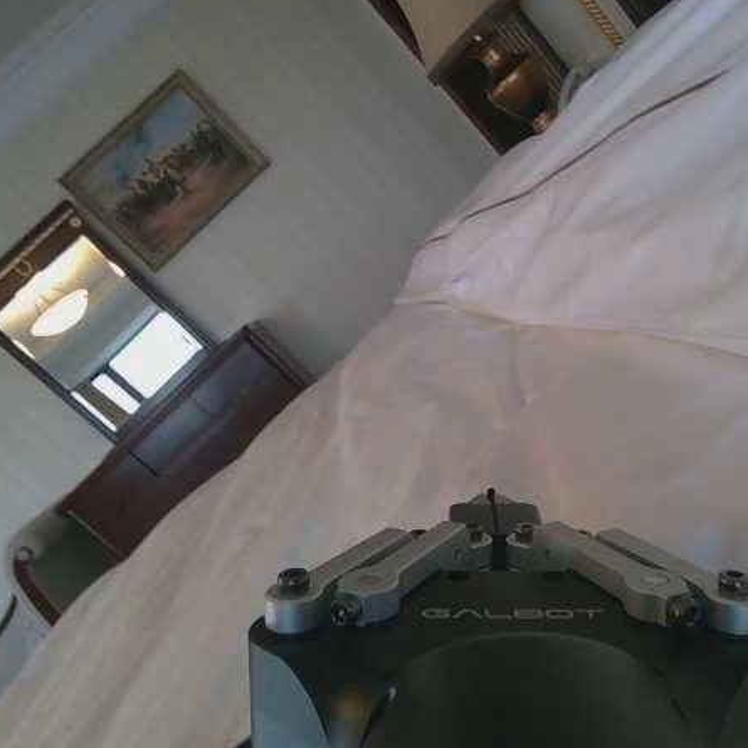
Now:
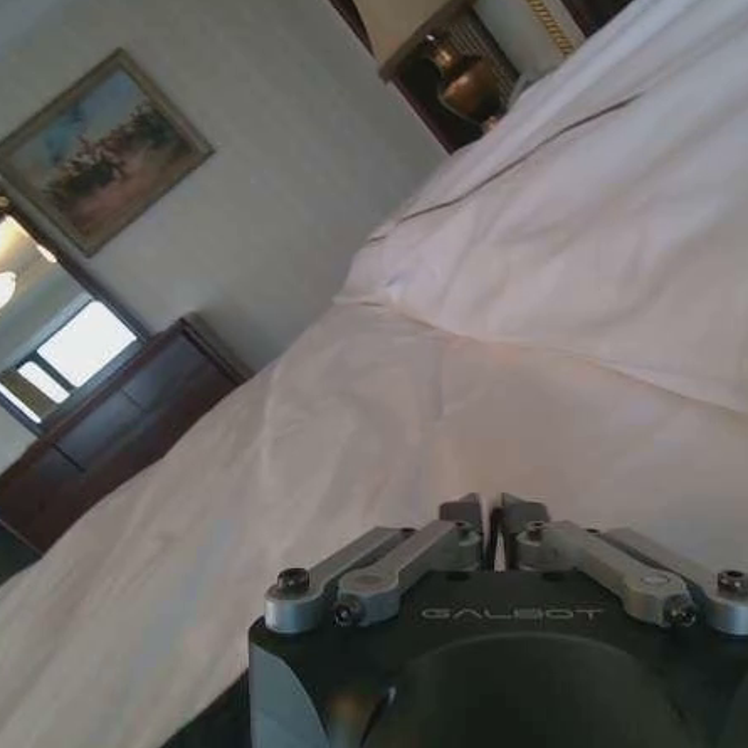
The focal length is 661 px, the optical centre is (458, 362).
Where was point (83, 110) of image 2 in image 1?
[146, 130]
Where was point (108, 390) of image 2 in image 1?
[178, 398]
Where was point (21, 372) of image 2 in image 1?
[94, 384]
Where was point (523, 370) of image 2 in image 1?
[607, 354]
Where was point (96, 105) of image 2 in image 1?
[158, 125]
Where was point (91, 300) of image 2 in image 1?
[159, 312]
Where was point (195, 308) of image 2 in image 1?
[258, 316]
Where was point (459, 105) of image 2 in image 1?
[509, 103]
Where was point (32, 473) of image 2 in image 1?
[111, 479]
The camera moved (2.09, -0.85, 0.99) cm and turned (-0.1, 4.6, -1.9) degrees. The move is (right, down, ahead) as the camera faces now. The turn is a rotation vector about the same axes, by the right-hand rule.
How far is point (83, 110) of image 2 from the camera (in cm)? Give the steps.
Same point in image 1: (146, 130)
Lens distortion: small
With the camera's turn undone = (146, 130) rotated by (0.1, -4.6, 1.9) degrees = (87, 107)
Shift in x = 87 - 83 = 4 px, too small to triangulate
Depth by eye ≈ 299.4 cm
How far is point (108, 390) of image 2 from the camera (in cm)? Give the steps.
Same point in image 1: (178, 398)
Lens distortion: small
With the camera's turn undone = (178, 398) rotated by (0.1, -4.6, 1.9) degrees = (112, 388)
Shift in x = 112 - 108 = 4 px, too small to triangulate
Depth by eye ≈ 275.4 cm
